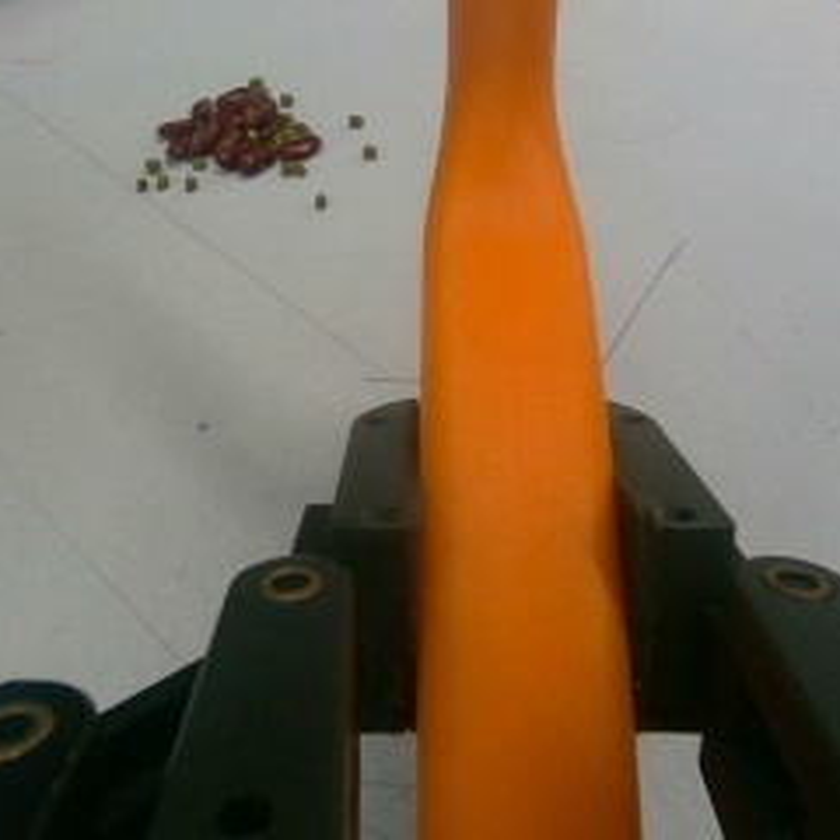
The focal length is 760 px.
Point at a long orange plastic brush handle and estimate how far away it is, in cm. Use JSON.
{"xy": [526, 673], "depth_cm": 7.6}
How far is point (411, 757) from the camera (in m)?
0.17
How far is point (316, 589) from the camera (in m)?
0.07
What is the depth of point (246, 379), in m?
0.22
